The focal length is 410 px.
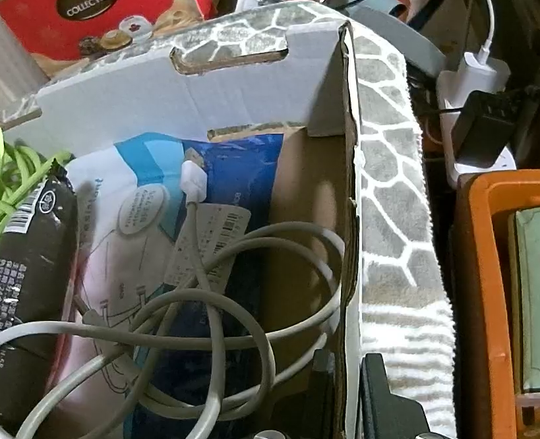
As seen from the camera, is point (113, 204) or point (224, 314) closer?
point (224, 314)

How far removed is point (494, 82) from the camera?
1.163 feet

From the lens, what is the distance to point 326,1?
1.792ft

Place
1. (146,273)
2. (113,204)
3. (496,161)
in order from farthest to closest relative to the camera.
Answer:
(496,161) > (113,204) > (146,273)

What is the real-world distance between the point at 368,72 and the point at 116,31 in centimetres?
58.8

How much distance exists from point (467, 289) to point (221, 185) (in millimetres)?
160

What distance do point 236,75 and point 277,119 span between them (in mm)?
31

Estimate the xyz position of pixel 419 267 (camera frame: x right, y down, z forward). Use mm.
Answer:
(63, 20, 165)

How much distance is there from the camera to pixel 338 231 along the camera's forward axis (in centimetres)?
16.6

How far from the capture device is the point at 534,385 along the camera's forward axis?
0.563 ft

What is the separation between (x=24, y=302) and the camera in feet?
0.44

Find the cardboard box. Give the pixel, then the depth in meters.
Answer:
(196,97), 0.186 meters

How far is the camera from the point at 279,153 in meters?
0.20

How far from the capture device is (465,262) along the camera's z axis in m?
0.23

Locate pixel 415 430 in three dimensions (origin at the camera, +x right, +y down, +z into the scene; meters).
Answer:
(0.031, 0.047, 0.077)

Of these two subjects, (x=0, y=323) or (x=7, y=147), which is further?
(x=7, y=147)

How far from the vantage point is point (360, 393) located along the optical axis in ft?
0.29

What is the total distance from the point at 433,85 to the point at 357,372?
453 mm
